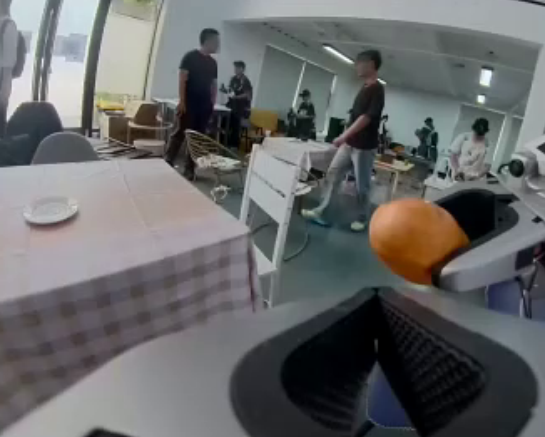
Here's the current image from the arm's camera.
**Does point x=346, y=265 or point x=353, y=87 sit farther from the camera?**
point x=353, y=87

**Does point x=189, y=251 or point x=231, y=10 sit farther from the camera?**
point x=231, y=10

**Does point x=259, y=215 or point x=176, y=54 sit farther from the camera?**
point x=176, y=54

**How far away does point x=432, y=113 sit from the point where this was shot? Give it in feet.**
13.4 ft

